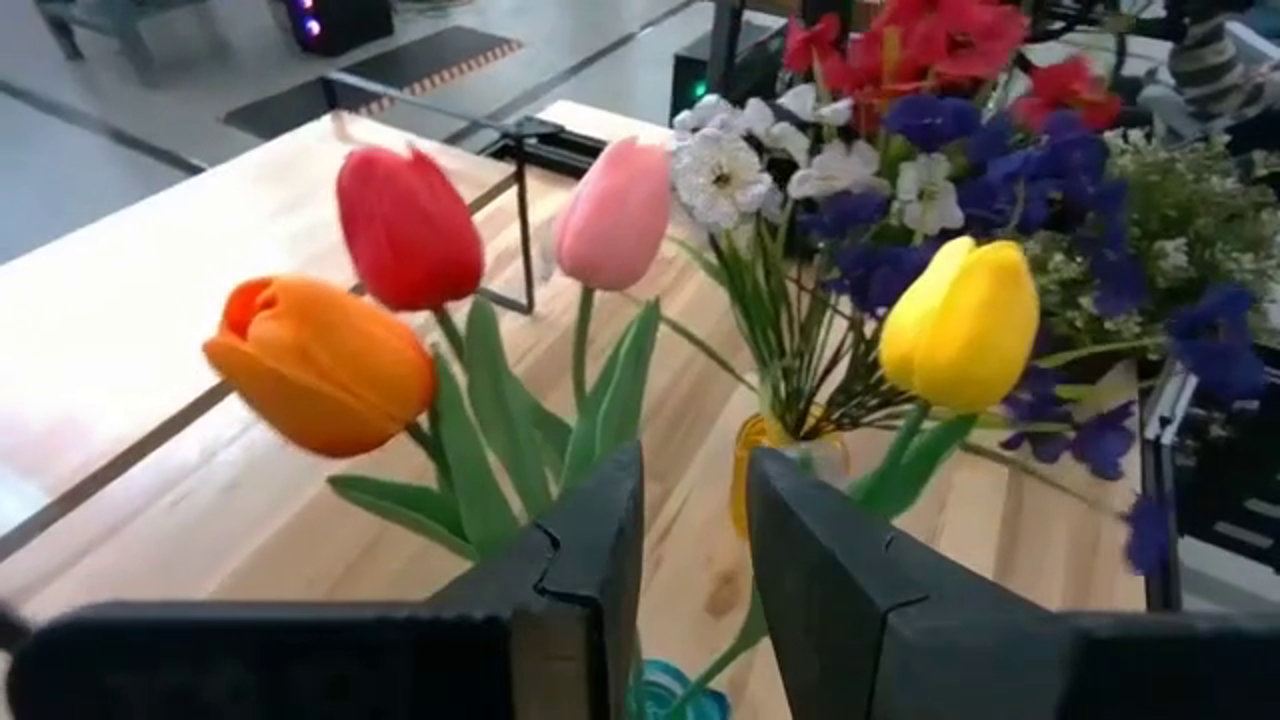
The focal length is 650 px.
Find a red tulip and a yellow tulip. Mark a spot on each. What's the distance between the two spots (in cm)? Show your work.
Red tulip: at (411, 233), depth ≈ 16.7 cm
Yellow tulip: at (963, 321), depth ≈ 15.8 cm
Offset in the image plane ≈ 14.0 cm
Depth offset = 16.7 - 15.8 = 0.9 cm
Straight-line distance = √(offset in the image plane² + depth offset²) = √(14.0² + 0.9²) = 14.0 cm
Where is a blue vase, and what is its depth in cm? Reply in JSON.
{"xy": [665, 683], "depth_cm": 27.0}
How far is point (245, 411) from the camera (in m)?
0.514
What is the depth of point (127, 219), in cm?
43.9
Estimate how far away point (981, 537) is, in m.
0.462
